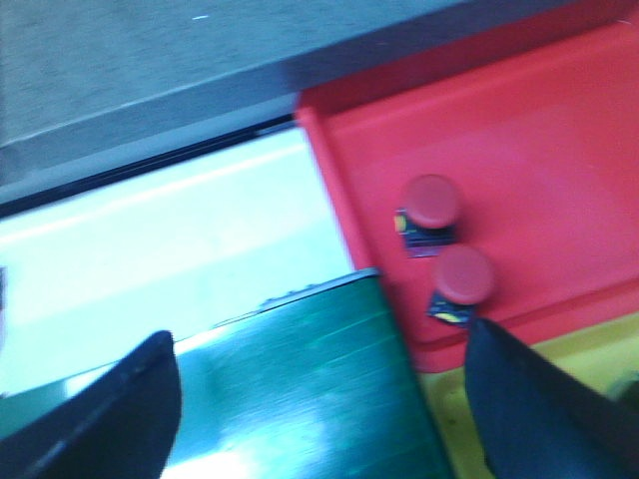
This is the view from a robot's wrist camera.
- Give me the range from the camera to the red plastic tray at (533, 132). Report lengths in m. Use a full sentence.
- The distance between the lens and the red plastic tray at (533, 132) is 0.408 m.
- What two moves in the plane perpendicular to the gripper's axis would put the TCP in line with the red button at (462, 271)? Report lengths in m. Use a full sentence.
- The sideways and vertical offset from the gripper's axis to the red button at (462, 271) is 0.083 m to the right and 0.057 m down.
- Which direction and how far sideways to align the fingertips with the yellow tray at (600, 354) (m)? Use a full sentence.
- The left/right gap between the gripper fingers and the yellow tray at (600, 354) measures 0.190 m to the right.
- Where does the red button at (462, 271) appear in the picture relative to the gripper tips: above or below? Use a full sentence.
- In the picture, the red button at (462, 271) is above the gripper tips.
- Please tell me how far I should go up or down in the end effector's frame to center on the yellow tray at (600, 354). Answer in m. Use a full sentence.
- The up/down move of the end effector in its own frame that lines it up with the yellow tray at (600, 354) is 0.130 m down.
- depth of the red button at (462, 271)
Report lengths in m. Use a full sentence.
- The red button at (462, 271) is at a depth of 0.294 m.
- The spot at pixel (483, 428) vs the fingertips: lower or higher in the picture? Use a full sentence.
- The spot at pixel (483, 428) is lower in the picture.
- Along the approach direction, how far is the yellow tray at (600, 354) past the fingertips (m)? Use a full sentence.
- For the fingertips to be even with the yellow tray at (600, 354), the arm must advance 0.191 m.
